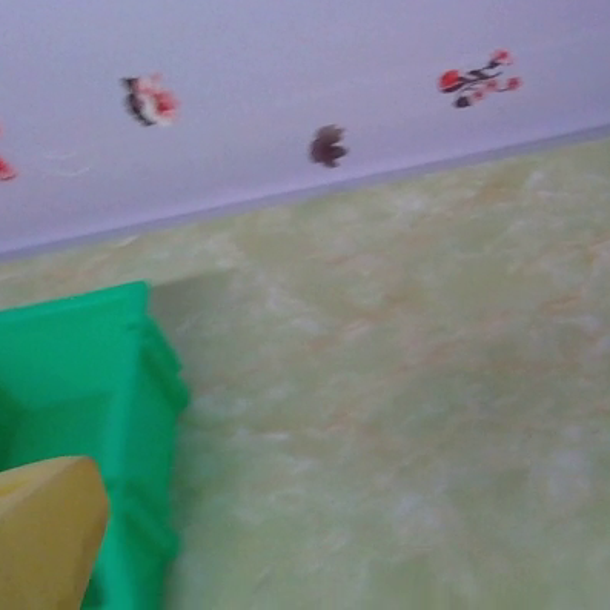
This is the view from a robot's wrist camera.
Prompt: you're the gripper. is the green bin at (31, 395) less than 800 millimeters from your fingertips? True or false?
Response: true

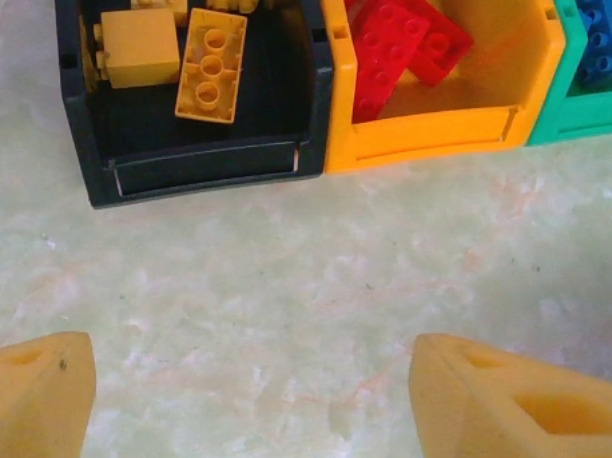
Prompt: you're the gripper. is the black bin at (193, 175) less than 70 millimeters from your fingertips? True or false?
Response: false

